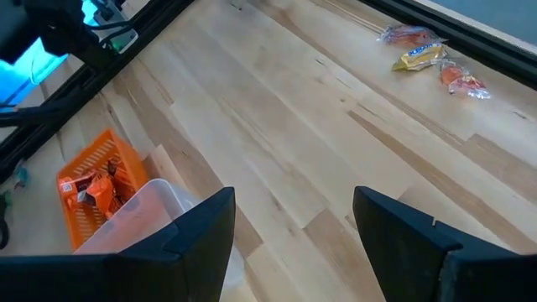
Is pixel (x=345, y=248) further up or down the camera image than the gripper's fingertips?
Down.
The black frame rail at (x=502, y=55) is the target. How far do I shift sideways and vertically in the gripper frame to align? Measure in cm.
Right by 22.9 cm, up by 5.1 cm.
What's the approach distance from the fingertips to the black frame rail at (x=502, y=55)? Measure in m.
0.208 m.
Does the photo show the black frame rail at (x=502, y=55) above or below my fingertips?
Above.
